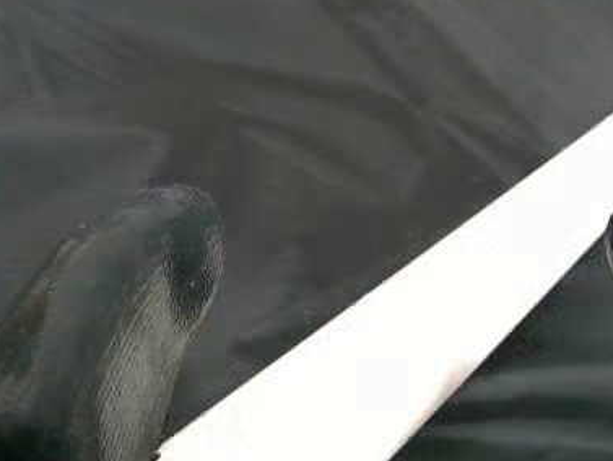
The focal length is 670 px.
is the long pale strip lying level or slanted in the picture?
it's slanted, rising towards the right.

For this image, is the camera closer to the spot located at 454,339 or not, when compared with the surface at 228,181? Reply YES or NO.
YES.

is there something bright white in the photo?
yes, there's a bright white shape in view.

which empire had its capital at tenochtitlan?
the aztec empire

Quick check: how far is the spot located at 454,339 from the surface at 490,362?
0.025 m.

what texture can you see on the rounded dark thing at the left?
fine lines or ridges

delta depth the surface at 490,362 vs the surface at 285,458?
0.044 m.

Judging from the image, how far is the surface at 504,323 from the surface at 379,342?
0.038 m.

